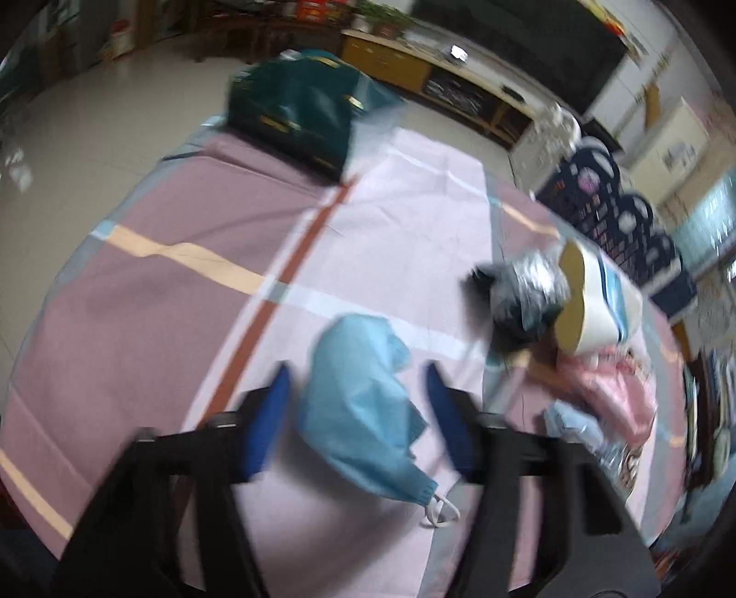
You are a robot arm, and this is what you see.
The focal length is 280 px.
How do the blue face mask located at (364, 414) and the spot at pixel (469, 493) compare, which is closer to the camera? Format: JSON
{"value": "blue face mask located at (364, 414)"}
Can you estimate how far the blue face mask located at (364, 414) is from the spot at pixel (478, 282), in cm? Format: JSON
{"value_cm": 16.1}
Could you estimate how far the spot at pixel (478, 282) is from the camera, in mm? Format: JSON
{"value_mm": 205}
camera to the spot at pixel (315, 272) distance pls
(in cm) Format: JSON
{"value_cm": 17.7}
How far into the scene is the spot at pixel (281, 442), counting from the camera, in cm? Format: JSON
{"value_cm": 12.3}
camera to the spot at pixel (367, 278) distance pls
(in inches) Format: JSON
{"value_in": 7.3}
